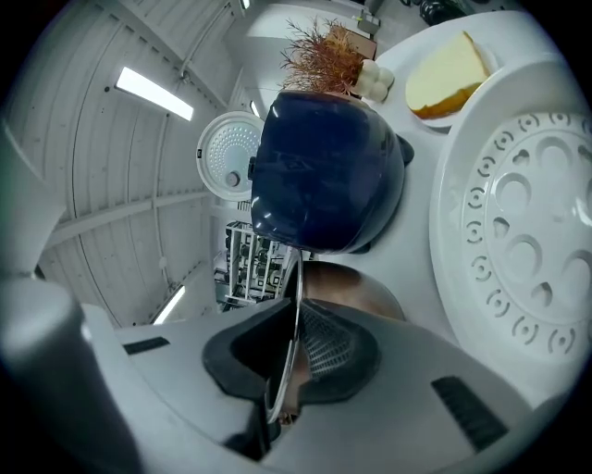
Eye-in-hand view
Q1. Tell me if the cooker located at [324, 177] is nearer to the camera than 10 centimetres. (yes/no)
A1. No.

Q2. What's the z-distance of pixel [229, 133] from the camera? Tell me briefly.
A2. It's roughly 33.9 centimetres from the lens.

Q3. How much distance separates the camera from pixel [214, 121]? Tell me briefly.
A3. Estimated at 30.9 centimetres.

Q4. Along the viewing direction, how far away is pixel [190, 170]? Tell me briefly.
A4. Looks like 224.5 centimetres.

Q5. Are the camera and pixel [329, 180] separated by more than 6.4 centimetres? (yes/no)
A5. Yes.

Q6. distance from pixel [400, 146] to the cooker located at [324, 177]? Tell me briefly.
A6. It comes to 14.1 centimetres.

